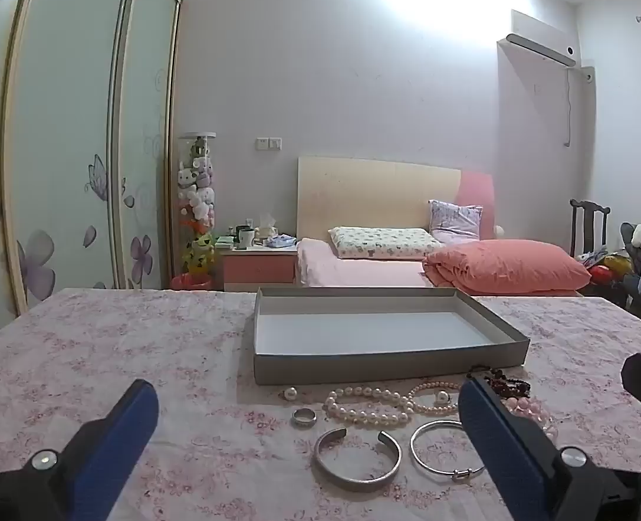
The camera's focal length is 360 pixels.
> Does the photo show a shallow grey box? Reply YES or NO.
YES
> I need to know if the spot at (x=120, y=298) is closer than 30 centimeters to the camera. Reply YES or NO.
NO
> How distant is the spot at (x=259, y=424) from the silver cuff @ (x=357, y=474)? (in centimeters) Tell me briefly. If something is missing from the image, reply 'missing'.
Close to 9.8 centimeters.
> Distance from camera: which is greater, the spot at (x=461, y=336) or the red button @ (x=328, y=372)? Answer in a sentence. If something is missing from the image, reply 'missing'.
missing
> Measure the spot at (x=394, y=216) to the nightstand @ (x=259, y=264), straight line. (in centimeters) Answer in a sentence. If something is missing from the image, reply 'missing'.
That's roughly 99.4 centimeters.
> How far is it from the spot at (x=502, y=35) over to the spot at (x=167, y=514)? (in centimeters) Answer in a sentence.
It comes to 339.2 centimeters.
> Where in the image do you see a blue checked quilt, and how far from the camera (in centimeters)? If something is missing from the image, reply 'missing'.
missing
